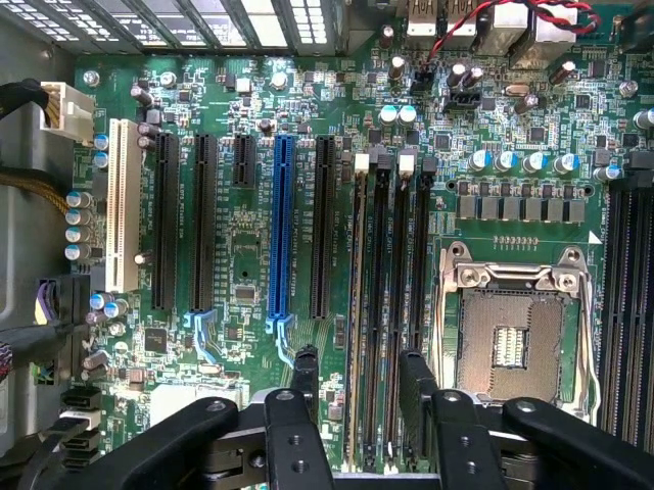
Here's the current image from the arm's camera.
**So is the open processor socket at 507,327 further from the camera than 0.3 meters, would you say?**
No

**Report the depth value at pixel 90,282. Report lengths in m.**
0.210

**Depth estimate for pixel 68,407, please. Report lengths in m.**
0.210

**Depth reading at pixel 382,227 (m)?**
0.199

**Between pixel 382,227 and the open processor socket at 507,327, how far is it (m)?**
0.079

